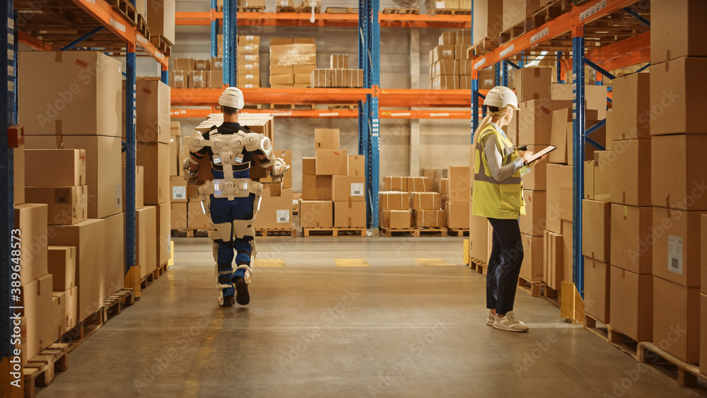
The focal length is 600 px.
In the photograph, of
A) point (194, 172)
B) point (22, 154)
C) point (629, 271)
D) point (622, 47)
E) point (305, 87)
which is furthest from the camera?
point (305, 87)

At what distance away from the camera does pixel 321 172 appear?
11.7m

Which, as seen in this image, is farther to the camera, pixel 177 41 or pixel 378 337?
pixel 177 41

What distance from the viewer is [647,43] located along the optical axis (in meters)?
6.64

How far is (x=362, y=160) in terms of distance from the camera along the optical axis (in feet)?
38.2

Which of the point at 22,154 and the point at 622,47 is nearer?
the point at 22,154

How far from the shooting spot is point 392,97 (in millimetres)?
12547

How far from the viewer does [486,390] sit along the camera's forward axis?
3553 millimetres

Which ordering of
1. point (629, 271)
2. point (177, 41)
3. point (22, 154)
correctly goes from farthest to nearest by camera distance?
point (177, 41) → point (629, 271) → point (22, 154)

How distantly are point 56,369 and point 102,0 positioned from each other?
303 cm

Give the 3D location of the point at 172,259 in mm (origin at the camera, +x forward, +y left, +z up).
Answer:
(8375, 2538, -844)

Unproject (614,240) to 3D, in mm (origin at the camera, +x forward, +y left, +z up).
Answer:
(4406, -1926, -303)

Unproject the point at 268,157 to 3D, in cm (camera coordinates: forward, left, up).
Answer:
(558, 80, 38)

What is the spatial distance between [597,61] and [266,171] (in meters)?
4.83

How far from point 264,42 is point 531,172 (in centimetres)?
1145

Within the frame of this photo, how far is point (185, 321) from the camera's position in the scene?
5.26 m

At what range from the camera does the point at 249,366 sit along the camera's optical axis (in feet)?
13.2

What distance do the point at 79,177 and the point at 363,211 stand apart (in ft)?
25.4

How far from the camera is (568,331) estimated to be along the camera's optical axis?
4.91 metres

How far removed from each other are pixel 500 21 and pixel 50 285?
6000mm

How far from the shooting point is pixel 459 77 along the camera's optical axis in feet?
40.2

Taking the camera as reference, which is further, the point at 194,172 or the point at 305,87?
the point at 305,87

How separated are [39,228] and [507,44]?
536cm
